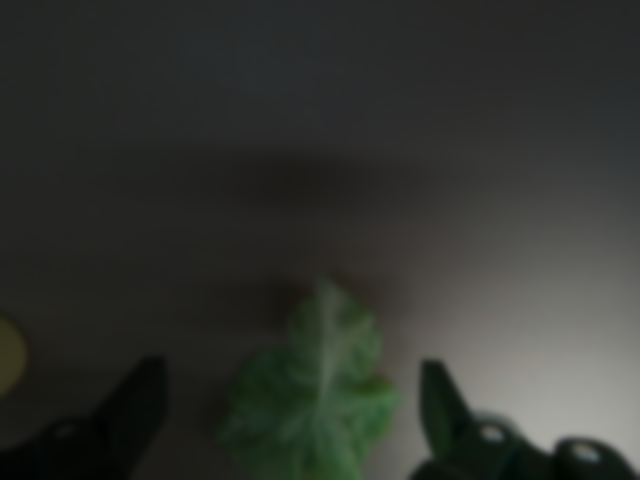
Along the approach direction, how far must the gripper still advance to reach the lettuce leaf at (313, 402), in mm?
110 millimetres from the fingertips.
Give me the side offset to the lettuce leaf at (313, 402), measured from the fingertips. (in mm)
Roughly 4 millimetres right for the lettuce leaf at (313, 402).
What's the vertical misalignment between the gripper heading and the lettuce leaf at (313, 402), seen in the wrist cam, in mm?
77 millimetres down in the wrist view.
